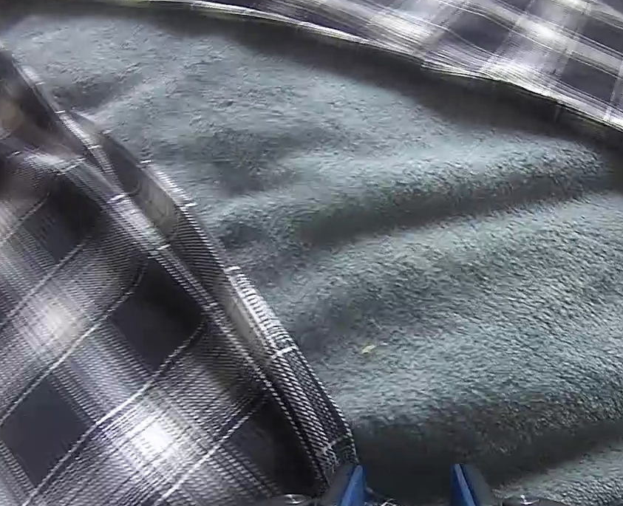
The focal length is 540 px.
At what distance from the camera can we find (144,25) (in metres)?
0.29

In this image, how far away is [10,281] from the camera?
0.18 meters

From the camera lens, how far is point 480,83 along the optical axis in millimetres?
251

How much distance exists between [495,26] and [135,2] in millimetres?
210

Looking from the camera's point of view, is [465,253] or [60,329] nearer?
[60,329]

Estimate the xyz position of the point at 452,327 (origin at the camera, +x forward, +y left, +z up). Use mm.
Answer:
(185, -49, -26)

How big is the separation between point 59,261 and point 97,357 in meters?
0.04

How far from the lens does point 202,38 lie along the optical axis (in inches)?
10.90

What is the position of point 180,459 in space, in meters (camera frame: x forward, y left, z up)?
(0.148, 0.039, -0.057)

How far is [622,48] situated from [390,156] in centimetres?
17.9

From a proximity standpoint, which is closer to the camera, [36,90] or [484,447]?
[484,447]

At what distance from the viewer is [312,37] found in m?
0.27

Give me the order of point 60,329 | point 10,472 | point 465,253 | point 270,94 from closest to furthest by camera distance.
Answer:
point 10,472, point 60,329, point 465,253, point 270,94

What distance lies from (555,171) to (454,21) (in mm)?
113

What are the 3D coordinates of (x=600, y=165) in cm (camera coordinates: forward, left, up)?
(22.7, -13.0, 4.4)

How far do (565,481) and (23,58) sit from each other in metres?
0.35

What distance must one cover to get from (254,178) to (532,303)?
11.9 cm

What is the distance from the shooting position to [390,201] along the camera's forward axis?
21.5 centimetres

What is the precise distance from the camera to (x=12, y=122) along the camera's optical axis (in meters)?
0.25

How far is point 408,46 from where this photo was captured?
0.27m

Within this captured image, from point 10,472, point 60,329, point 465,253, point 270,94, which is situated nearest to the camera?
point 10,472

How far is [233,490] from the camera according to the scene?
0.14 metres

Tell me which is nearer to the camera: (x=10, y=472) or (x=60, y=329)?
(x=10, y=472)
